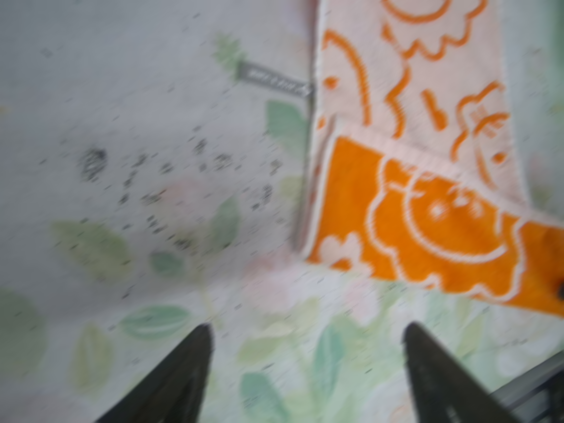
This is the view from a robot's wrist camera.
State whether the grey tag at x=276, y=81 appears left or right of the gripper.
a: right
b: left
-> b
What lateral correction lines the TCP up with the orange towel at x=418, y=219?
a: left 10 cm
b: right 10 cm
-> b
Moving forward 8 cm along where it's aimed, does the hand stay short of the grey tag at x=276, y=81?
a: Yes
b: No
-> a
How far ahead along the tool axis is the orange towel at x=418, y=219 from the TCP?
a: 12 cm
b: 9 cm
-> a
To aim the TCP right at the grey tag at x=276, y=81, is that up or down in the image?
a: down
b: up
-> b
